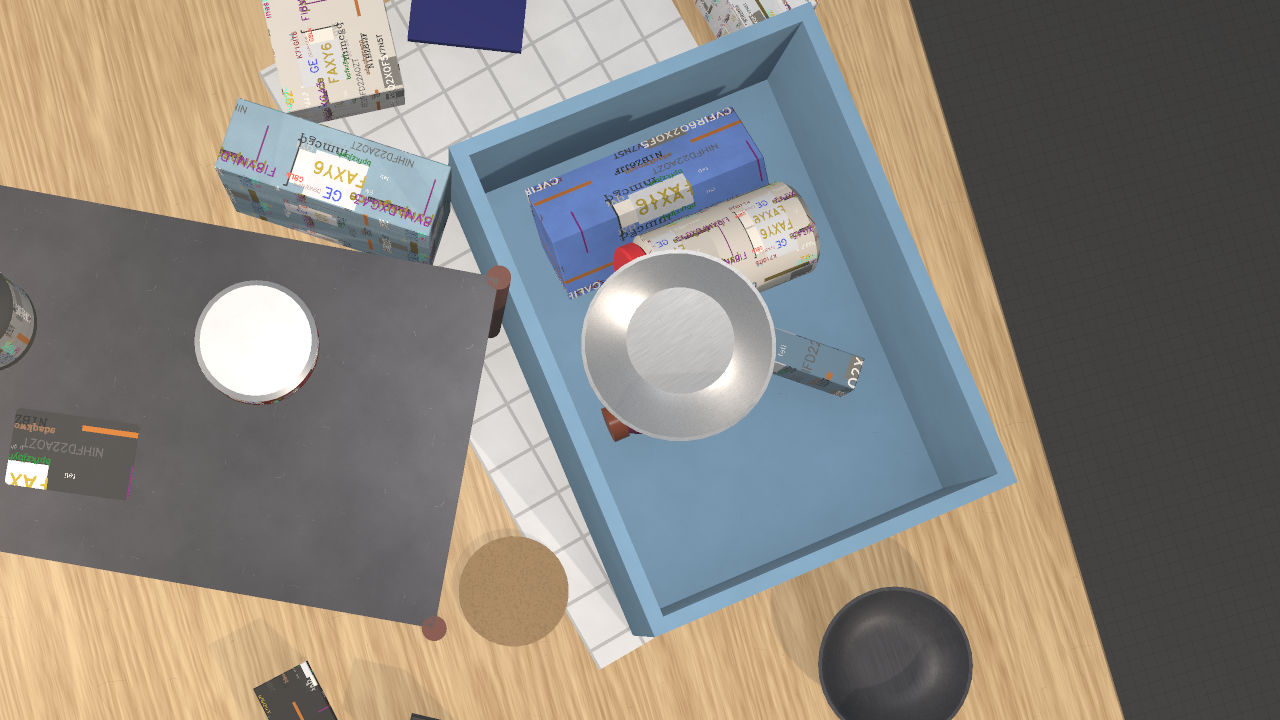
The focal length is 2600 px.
- Camera-to-plate at (678, 345) range?
- 2.04 m
- Would you say the coaster at (513, 591) sits under 1 m away from the camera?
- no
- Is the gap between the camera and the point at (292, 451) smaller than 2.8 m?
- yes
- Relative to the camera, is the point at (847, 214) nearer than the card at (72, 454)?
- no
- Next, the distance between the coaster at (513, 591) and the plate at (678, 345).
- 0.27 m
- Let me know the depth of the point at (407, 614).
- 1.82 m
- Depth estimate for the point at (614, 262), please.
- 2.09 m
